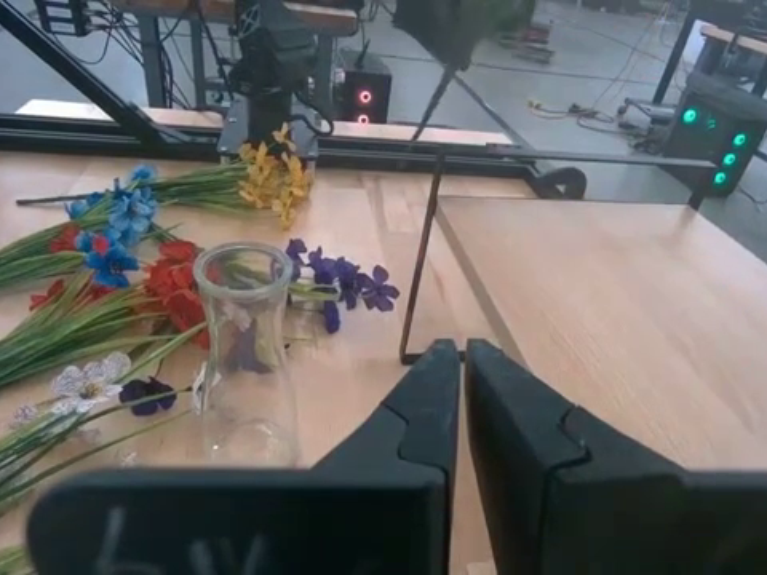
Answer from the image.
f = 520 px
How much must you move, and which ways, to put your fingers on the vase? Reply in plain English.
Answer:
The end effector reaches the vase with its fingertips after moving 0.100 m to the left, 0.098 m down and 0.145 m forward.
